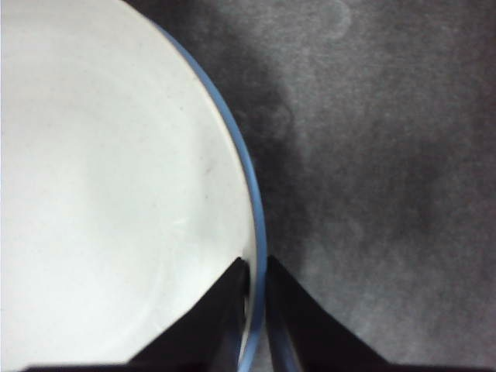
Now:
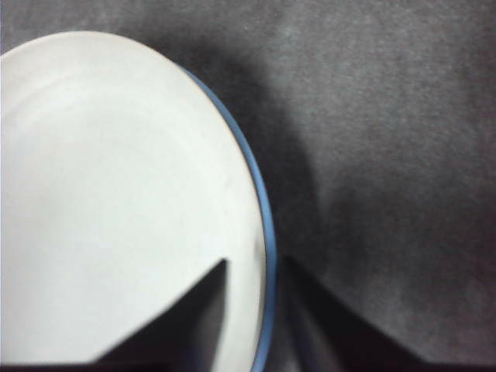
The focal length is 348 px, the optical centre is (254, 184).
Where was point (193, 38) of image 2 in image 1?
out of view
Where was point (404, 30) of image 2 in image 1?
out of view
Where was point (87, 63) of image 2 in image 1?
out of view
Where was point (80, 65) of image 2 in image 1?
out of view
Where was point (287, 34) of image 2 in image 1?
out of view
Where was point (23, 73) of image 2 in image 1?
out of view
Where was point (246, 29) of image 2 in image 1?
out of view
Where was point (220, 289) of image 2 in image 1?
on the gripper
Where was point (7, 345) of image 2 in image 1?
out of view
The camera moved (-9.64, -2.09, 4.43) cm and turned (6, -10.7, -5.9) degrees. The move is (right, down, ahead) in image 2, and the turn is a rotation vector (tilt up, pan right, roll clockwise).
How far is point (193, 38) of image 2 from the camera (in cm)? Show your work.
Match in image 1: out of view, so can't triangulate
Depth by eye ~ 17.2 cm
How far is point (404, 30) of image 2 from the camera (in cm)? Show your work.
Match in image 1: out of view, so can't triangulate
Depth by eye ~ 13.3 cm
